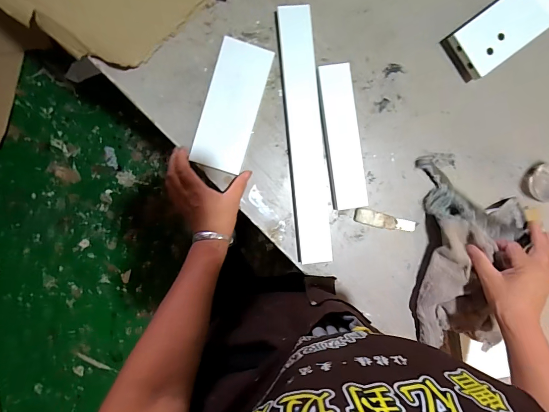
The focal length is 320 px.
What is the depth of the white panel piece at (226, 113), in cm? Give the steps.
Edges: (251, 43), (213, 168)
Physical size ≈ 19.5 cm
Apparent size = √((251 - 213)² + (168 - 43)²) = 131 px
Depth = focal length × physical size / apparent size = 320 × 19.5 / 131 = 47.6 cm
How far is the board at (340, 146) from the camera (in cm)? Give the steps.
Edges: (331, 64), (352, 209)
Physical size ≈ 22.9 cm
Apparent size = √((352 - 331)² + (209 - 64)²) = 147 px
Depth = focal length × physical size / apparent size = 320 × 22.9 / 147 = 49.9 cm
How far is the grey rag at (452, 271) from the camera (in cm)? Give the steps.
Edges: (430, 157), (431, 346)
Physical size ≈ 29.6 cm
Apparent size = √((431 - 430)² + (346 - 157)²) = 189 px
Depth = focal length × physical size / apparent size = 320 × 29.6 / 189 = 50.1 cm
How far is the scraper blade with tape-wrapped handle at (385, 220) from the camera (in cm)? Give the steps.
Edges: (354, 213), (415, 229)
Physical size ≈ 10.3 cm
Apparent size = √((415 - 354)² + (229 - 213)²) = 63 px
Depth = focal length × physical size / apparent size = 320 × 10.3 / 63 = 52.3 cm
